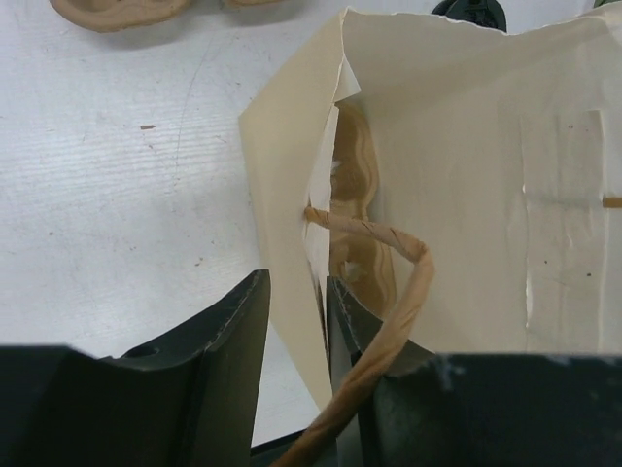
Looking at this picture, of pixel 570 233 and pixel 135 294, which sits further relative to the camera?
pixel 135 294

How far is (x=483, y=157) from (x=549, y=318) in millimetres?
94

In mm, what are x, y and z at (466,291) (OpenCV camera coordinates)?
(107, 36, 259)

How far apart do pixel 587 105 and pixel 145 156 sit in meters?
0.319

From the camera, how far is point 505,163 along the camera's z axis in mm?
204

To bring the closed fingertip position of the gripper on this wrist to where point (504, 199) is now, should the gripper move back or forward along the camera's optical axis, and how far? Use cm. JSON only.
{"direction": "forward", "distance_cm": 6.1}

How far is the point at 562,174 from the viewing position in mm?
172

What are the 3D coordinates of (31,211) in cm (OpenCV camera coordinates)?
(-23.5, -2.2, 32.0)

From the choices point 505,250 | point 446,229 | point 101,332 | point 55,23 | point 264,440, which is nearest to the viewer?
point 505,250

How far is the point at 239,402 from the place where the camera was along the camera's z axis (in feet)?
0.298

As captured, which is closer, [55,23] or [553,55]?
[553,55]

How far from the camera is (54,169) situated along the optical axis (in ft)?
1.050

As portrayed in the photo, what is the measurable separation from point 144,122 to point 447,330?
0.306m

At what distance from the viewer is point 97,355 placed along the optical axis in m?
0.353

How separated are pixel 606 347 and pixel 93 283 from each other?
1.217 ft

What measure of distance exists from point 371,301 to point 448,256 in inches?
4.38

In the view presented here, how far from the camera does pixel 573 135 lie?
0.534 feet

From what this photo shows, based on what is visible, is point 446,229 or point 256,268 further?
point 256,268

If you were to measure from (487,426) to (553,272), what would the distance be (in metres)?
0.191

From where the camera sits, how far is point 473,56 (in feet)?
0.601

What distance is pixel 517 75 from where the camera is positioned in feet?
0.578

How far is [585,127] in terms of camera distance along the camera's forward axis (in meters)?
0.158

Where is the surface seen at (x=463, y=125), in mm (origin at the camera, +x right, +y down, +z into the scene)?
(92, -67, 227)

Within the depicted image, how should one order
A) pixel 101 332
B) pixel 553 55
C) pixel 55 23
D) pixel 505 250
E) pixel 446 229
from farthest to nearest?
pixel 101 332 → pixel 55 23 → pixel 446 229 → pixel 505 250 → pixel 553 55

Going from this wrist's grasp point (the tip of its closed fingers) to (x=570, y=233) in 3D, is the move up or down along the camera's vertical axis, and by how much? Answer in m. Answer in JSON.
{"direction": "up", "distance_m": 0.019}

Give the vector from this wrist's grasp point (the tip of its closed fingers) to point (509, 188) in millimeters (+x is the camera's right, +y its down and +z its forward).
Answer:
(114, -44, 56)

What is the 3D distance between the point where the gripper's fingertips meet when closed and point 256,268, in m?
0.240
